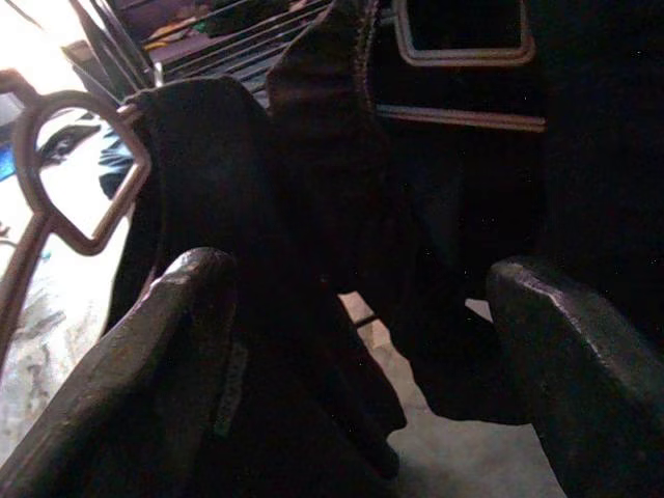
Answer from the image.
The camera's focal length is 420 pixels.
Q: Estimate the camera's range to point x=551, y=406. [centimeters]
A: Maybe 7.6 centimeters.
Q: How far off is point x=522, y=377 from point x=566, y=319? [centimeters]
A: Roughly 2.1 centimeters.
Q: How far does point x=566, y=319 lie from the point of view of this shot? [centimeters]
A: It's 6.9 centimeters away.
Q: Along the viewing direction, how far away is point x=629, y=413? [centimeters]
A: Around 5.8 centimeters.
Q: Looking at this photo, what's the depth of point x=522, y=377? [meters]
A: Depth: 0.085 meters.
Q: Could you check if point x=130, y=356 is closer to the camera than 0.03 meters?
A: no
